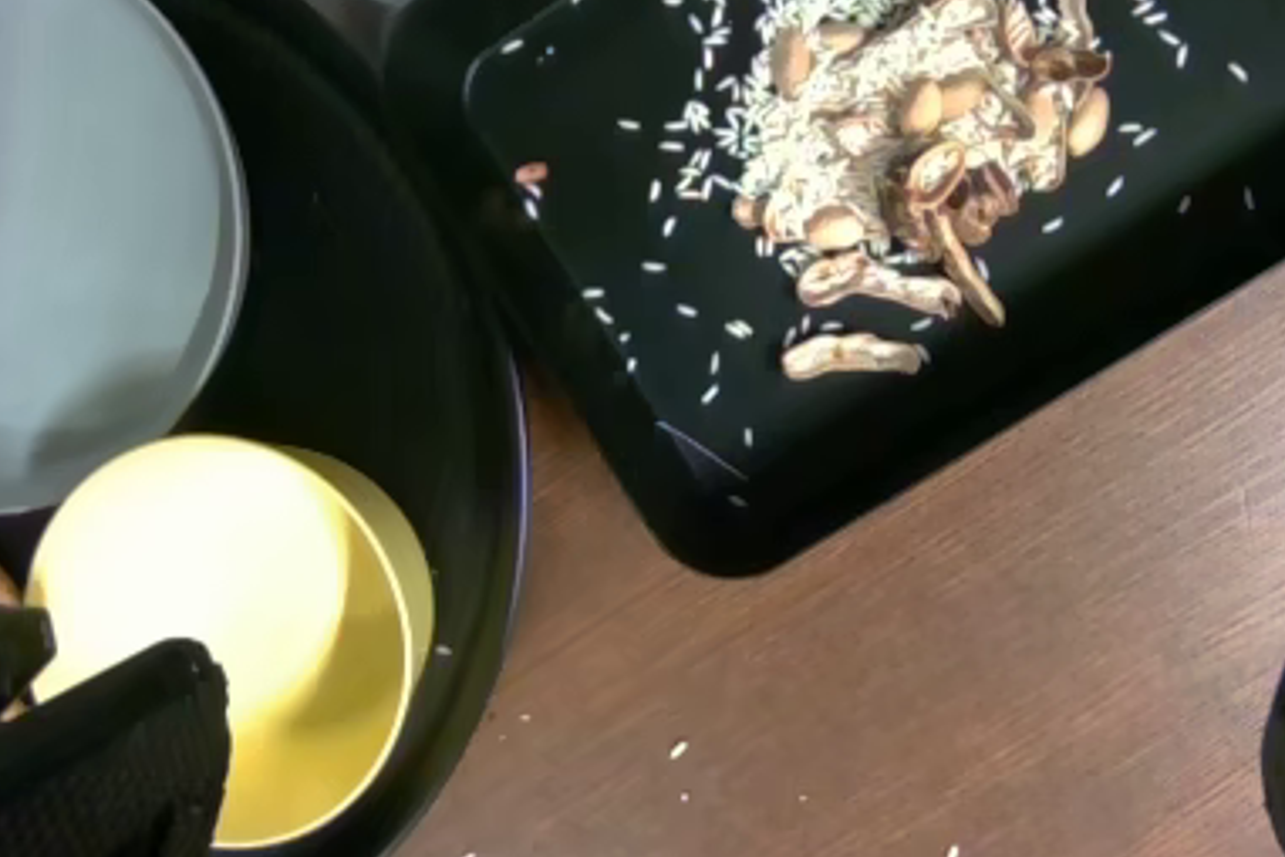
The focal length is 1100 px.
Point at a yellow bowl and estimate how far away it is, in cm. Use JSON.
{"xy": [227, 541], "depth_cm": 35.4}
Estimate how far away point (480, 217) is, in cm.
33.1
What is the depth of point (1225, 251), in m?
0.32
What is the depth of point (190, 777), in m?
0.09
